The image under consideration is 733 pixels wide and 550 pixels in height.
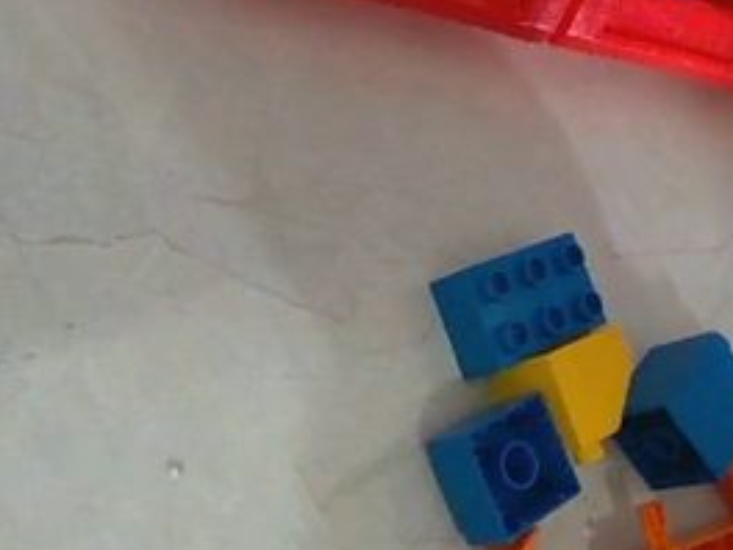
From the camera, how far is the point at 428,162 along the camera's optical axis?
35.1 centimetres

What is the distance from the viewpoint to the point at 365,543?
0.310 m

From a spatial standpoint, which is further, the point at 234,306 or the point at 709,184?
the point at 709,184

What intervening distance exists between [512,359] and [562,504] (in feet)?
0.142

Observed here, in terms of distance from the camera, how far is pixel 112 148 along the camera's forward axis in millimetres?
299

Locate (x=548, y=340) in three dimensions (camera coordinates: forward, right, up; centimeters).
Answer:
(33.4, 5.6, -2.0)

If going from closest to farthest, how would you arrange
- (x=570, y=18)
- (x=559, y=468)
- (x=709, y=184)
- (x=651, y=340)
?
(x=559, y=468), (x=570, y=18), (x=651, y=340), (x=709, y=184)

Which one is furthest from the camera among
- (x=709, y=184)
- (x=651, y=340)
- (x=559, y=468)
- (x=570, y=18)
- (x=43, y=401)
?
(x=709, y=184)

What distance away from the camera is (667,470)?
35.5 centimetres

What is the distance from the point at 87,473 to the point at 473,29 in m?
0.193

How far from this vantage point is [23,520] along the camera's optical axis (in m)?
0.269

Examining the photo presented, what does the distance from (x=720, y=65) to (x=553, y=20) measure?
0.083 metres

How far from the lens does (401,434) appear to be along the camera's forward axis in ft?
1.061

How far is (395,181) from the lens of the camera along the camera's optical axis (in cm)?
34.2

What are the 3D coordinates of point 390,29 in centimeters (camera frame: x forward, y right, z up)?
(35.6, 0.8, 8.1)

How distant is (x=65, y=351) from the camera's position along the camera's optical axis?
28.1cm

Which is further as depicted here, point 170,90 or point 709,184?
point 709,184

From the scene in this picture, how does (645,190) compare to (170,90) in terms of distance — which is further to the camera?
(645,190)

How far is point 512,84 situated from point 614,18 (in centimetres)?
4.4

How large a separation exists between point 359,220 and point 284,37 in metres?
0.061

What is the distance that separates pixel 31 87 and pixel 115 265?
51 mm

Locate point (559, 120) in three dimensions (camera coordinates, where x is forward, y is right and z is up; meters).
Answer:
(0.386, 0.070, 0.055)

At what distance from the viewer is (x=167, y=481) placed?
28.7 centimetres
